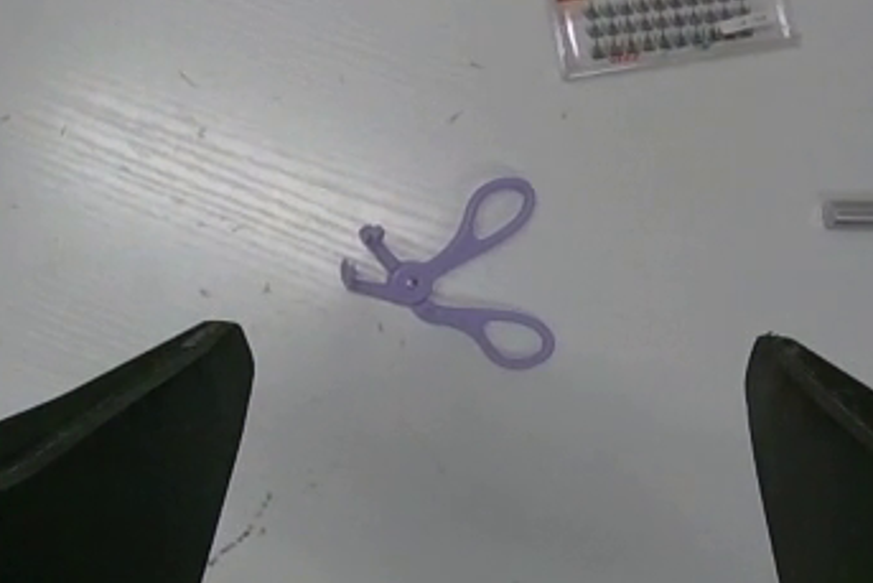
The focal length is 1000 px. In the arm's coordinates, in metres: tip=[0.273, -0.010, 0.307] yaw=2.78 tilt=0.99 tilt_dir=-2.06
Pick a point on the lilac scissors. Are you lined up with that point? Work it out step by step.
Lilac scissors: pixel (411, 281)
Where the gripper would land if lowered straight down: (391, 336)
Offset right in the picture ≈ 0.008 m
Offset up in the picture ≈ 0.024 m
Picture right, in the arm's axes = (cos(yaw), sin(yaw)) = (cos(2.78), sin(2.78)) = (-0.935, 0.354)
Picture up, in the arm's axes = (-sin(yaw), cos(yaw)) = (-0.354, -0.935)
Move = offset right × picture right + offset up × picture up = 0.008 × (-0.935, 0.354) + 0.024 × (-0.354, -0.935) = (-0.016, -0.020) m
New position = tip + move = (0.273, -0.010) + (-0.016, -0.020) = (0.257, -0.030) m
Distance to move = √((-0.016)² + (-0.020)²) = 0.026 m
Lined up (within 0.02 m)? 0.026 ≥ 0.02, so no
